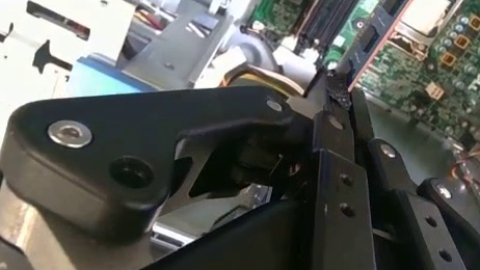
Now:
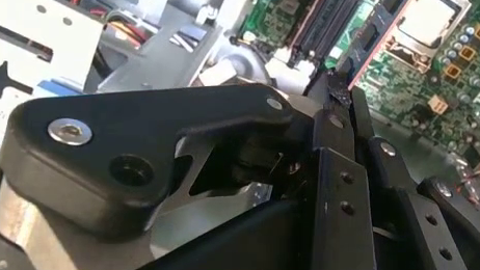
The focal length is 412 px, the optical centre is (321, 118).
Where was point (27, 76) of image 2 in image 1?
[67, 53]
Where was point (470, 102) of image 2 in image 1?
[465, 88]
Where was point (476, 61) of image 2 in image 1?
[470, 50]
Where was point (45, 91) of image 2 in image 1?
[82, 67]
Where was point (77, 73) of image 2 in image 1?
[111, 50]
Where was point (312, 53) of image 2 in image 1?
[316, 41]
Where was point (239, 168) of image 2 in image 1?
on the gripper
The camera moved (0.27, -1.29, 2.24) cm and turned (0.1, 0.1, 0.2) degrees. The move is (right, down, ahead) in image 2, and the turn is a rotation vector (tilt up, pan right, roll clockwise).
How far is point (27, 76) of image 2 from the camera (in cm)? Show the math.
In image 1: (67, 53)
Lens distortion: small
Corrected for the turn = (67, 53) rotated by (-0.1, -0.1, -0.2) degrees = (66, 55)
Disparity in x = 66 − 27 = 39 px
Pixels from centre = 66 − 321 = -255 px
Depth = (focal length × move right − pixels from centre × move ahead) ÷ disparity = (412 × 0.27 − (-255) × 2.24) ÷ 39 = (111.24 − (-571.2)) ÷ 39 = 682.44 ÷ 39 = 17.5 cm
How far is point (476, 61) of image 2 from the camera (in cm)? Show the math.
In image 1: (470, 50)
Lens distortion: small
Corrected for the turn = (470, 50) rotated by (-0.1, -0.1, -0.2) degrees = (469, 50)
Disparity in y = 50 − 61 = -11 px
Pixels from centre = 50 − 118 = -68 px
Depth = (focal length × move down − pixels from centre × move ahead) ÷ disparity = (412 × (-1.29) − (-68) × 2.24) ÷ (-11) = (-531.48 − (-152.32)) ÷ (-11) = -379.16 ÷ (-11) = 34.5 cm
